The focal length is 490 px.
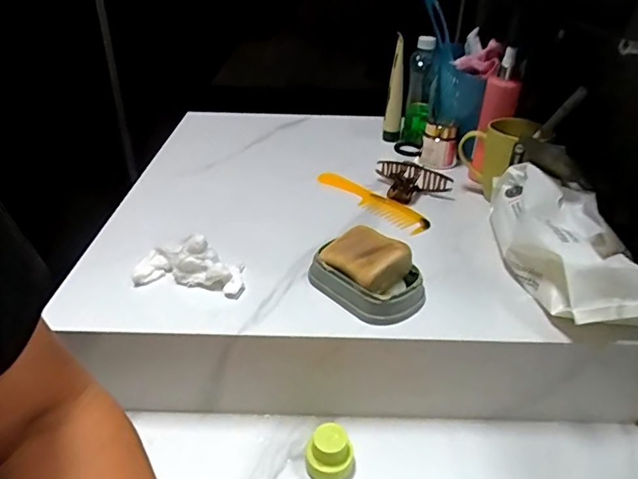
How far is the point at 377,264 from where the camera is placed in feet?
1.61

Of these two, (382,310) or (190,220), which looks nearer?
(382,310)

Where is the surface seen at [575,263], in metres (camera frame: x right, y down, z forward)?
(0.250, 0.023, 0.483)

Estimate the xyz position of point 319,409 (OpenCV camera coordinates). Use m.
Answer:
(0.000, 0.189, 0.549)

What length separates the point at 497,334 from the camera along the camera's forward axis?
1.619 feet

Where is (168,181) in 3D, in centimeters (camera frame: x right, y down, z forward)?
(-31.1, -12.0, 102.5)

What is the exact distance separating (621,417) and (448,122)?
48.5 centimetres

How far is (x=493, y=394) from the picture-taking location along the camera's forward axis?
52.8 cm

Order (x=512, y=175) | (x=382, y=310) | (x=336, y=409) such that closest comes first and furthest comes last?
1. (x=382, y=310)
2. (x=336, y=409)
3. (x=512, y=175)

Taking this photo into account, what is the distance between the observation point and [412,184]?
73.0cm

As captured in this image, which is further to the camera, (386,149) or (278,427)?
(386,149)

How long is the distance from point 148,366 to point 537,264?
42.6 centimetres

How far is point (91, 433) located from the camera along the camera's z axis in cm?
31.3

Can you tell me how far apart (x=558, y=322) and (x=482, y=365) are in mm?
91

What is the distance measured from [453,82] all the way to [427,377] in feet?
1.60

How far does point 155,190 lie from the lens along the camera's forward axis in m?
1.02

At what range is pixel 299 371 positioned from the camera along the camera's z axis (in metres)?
0.53

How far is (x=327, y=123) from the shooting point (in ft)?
3.24

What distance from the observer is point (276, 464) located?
491mm

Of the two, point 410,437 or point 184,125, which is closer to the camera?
point 410,437

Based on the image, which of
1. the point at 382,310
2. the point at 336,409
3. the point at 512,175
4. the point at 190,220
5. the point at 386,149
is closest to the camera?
the point at 382,310

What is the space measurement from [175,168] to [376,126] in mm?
423

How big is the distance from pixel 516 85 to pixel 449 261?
0.26 m
